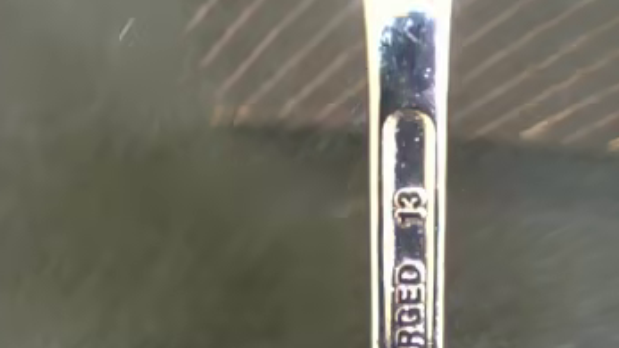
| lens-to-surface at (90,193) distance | 39.7 cm |
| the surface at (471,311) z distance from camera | 30.8 cm |
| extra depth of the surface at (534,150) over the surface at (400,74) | 25.2 cm |
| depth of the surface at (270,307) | 33.6 cm |
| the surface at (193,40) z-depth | 35.7 cm |
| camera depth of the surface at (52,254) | 38.3 cm |
